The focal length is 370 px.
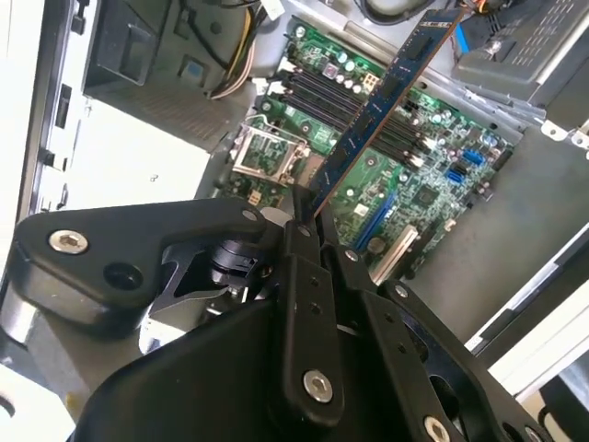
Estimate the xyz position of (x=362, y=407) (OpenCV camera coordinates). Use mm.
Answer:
(13, 36, 70)

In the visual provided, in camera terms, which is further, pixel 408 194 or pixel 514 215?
pixel 408 194

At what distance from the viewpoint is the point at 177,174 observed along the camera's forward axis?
23.5 cm

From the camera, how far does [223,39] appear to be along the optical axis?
334 millimetres

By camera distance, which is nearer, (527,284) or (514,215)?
(527,284)

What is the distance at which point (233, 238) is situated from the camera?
10.7 centimetres

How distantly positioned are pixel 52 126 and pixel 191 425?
0.223m

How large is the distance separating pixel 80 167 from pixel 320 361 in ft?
0.753

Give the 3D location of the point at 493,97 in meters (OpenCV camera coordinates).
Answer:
(0.151, -0.093, 0.272)

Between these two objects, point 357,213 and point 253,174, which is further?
point 357,213

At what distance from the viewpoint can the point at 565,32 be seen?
20.5cm

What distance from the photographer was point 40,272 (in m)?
0.063

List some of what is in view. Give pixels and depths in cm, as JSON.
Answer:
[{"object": "ram", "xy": [386, 92], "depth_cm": 13.5}, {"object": "green motherboard", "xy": [433, 176], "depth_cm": 37.7}]

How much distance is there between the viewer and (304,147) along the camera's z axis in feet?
1.194

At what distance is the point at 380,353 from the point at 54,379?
63 mm

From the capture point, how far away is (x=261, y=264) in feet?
0.375

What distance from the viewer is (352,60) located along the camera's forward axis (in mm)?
328

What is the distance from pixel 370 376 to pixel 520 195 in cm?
32.3
